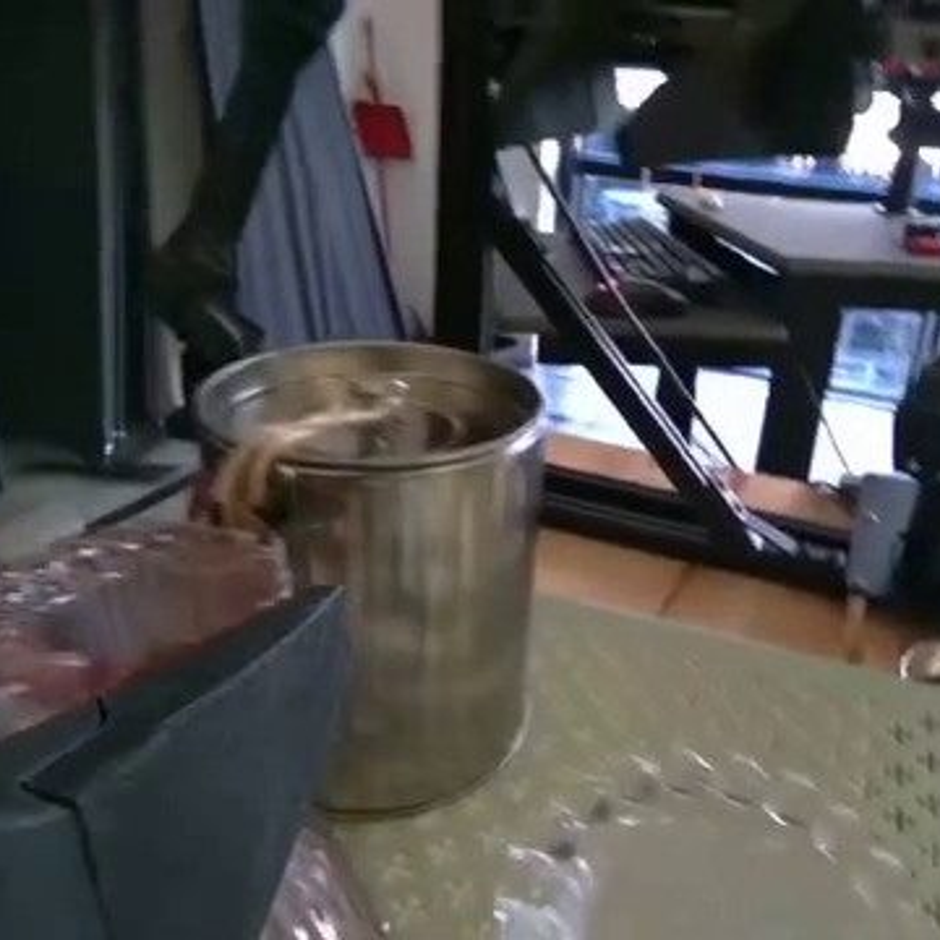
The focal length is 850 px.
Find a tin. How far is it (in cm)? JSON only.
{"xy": [385, 565], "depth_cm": 16.7}
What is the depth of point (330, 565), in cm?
16.4
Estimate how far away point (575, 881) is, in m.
0.184
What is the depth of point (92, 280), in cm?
77.6
